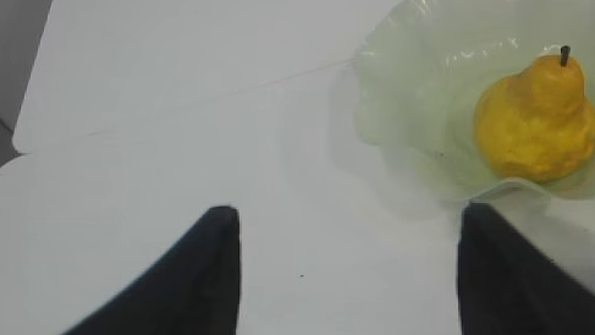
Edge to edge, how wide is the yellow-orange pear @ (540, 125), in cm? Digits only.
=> 7.1
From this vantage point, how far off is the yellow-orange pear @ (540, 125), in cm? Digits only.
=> 35.1
